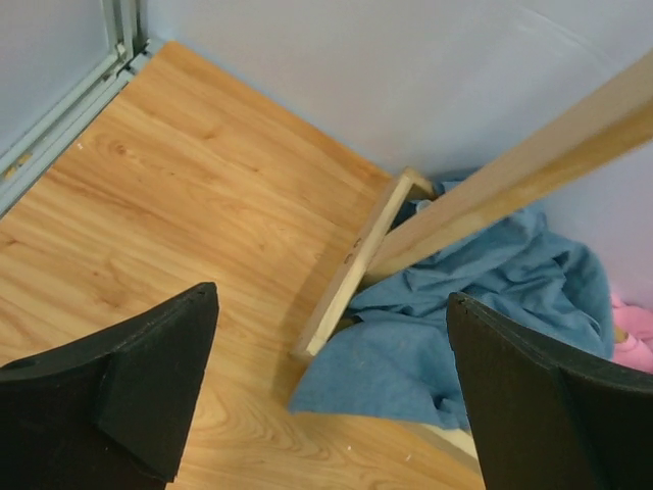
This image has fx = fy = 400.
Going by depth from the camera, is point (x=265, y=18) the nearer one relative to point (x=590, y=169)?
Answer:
no
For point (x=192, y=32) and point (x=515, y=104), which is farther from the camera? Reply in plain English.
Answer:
Point (x=192, y=32).
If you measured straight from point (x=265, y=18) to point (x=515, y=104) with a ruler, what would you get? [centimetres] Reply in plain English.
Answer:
Close to 25.1 cm.
